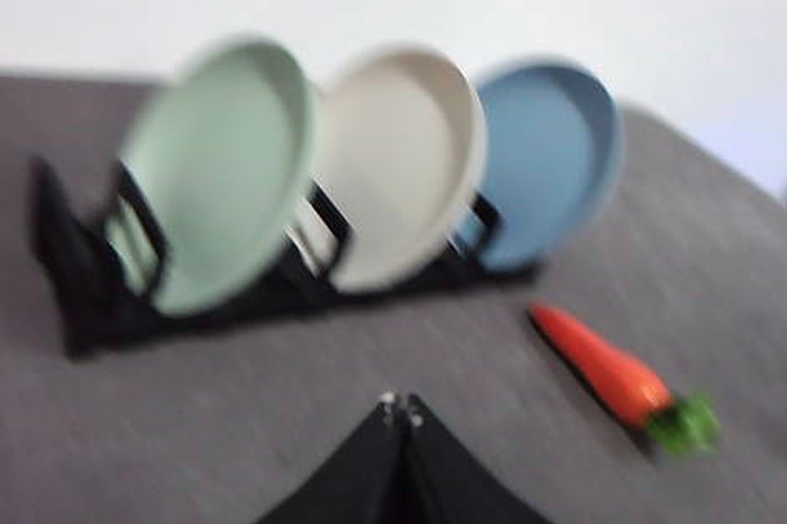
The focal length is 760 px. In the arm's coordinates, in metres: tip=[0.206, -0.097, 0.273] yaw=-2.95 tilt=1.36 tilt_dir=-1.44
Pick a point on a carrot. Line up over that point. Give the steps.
Carrot: at (620, 379)
Going straight down, the gripper lands: below the picture
Error right in the picture ≈ 0.224 m
Error up in the picture ≈ 0.317 m
Picture right, in the arm's axes = (cos(yaw), sin(yaw)) = (cos(-2.95), sin(-2.95)) = (-0.982, -0.190)
Picture up, in the arm's axes = (-sin(yaw), cos(yaw)) = (0.190, -0.982)
Move = error right × picture right + error up × picture up = 0.224 × (-0.982, -0.190) + 0.317 × (0.190, -0.982) = (-0.160, -0.354) m
Target = tip + move = (0.206, -0.097) + (-0.160, -0.354) = (0.046, -0.451) m
Length of the move = √((-0.160)² + (-0.354)²) = 0.388 m
Lined up before moving (within 0.02 m)? 0.388 ≥ 0.02, so no
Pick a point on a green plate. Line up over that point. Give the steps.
Green plate: at (218, 149)
Going straight down, the gripper lands: below the picture
Error right in the picture ≈ -0.089 m
Error up in the picture ≈ 0.389 m
Picture right, in the arm's axes = (cos(yaw), sin(yaw)) = (cos(-2.95), sin(-2.95)) = (-0.982, -0.190)
Picture up, in the arm's axes = (-sin(yaw), cos(yaw)) = (0.190, -0.982)
Move = error right × picture right + error up × picture up = -0.089 × (-0.982, -0.190) + 0.389 × (0.190, -0.982) = (0.161, -0.365) m
Target = tip + move = (0.206, -0.097) + (0.161, -0.365) = (0.367, -0.462) m
Length of the move = √(0.161² + (-0.365)²) = 0.399 m
Lined up before moving (within 0.02 m)? 0.399 ≥ 0.02, so no
